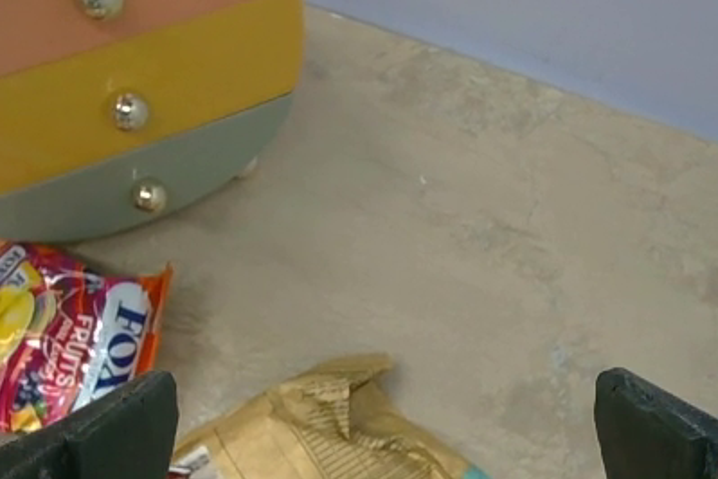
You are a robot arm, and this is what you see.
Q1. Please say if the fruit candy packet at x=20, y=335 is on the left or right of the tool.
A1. Left.

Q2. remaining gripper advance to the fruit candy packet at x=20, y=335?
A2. About 165 millimeters.

